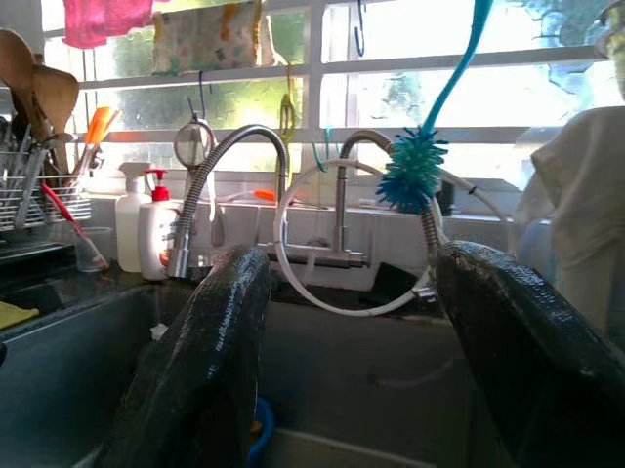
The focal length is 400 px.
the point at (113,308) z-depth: 0.590 m
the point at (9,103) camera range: 0.637 m
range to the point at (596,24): 0.503 m
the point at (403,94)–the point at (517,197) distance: 0.235 m
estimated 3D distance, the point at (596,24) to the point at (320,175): 0.416 m
